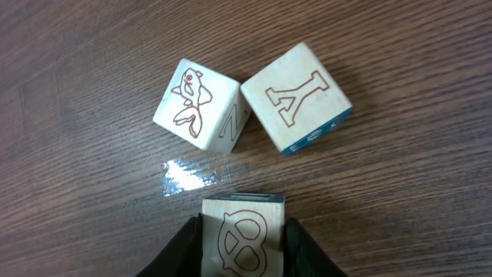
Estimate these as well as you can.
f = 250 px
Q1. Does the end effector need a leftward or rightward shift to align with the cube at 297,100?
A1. Right.

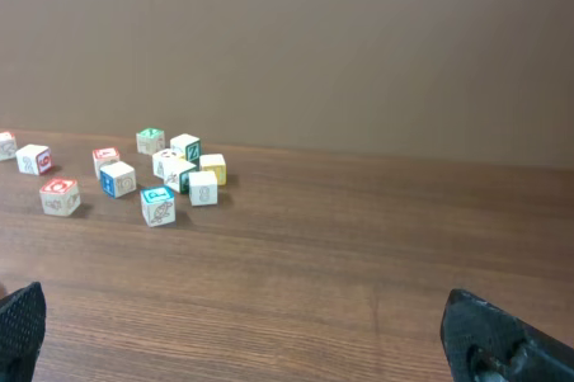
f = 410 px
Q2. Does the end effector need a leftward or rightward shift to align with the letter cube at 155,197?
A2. Left.

